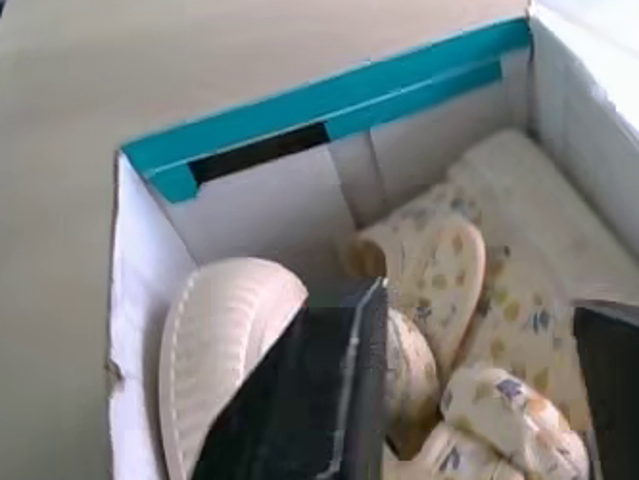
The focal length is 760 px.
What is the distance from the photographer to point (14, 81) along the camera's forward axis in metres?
0.463

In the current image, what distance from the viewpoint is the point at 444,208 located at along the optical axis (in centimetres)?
22.5

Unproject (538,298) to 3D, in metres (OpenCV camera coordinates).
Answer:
(0.056, 0.015, 0.190)

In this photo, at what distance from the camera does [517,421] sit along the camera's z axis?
16.3 cm

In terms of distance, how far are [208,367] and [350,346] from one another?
4.16 inches

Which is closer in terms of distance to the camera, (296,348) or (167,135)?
(296,348)

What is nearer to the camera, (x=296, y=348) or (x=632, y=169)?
(x=296, y=348)

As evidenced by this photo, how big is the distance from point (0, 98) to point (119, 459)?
1.146 ft

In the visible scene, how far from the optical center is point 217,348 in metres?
0.183

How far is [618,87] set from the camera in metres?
0.204

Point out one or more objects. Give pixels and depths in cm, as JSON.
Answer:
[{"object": "shoes", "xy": [461, 400], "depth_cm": 17.6}]

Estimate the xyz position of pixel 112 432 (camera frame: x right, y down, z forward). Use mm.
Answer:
(-41, 39, 158)

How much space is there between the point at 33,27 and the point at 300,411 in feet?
1.610

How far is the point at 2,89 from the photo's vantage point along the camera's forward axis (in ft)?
1.511

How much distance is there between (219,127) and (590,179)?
105 millimetres

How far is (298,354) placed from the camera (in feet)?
0.259

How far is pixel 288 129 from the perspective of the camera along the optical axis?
0.742ft
